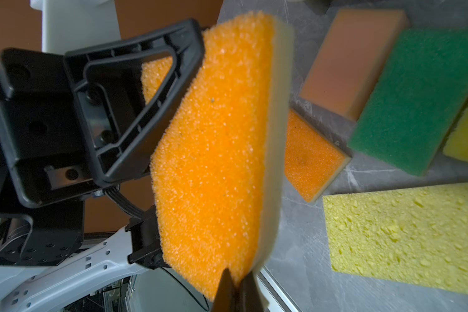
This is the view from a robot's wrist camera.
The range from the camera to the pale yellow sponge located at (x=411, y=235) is 18.2 centimetres.
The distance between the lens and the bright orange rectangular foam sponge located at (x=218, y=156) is 8.4 centimetres.
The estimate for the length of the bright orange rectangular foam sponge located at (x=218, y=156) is 11.0 centimetres.
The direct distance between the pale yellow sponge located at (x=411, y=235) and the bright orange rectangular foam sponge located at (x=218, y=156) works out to 19.7 centimetres.
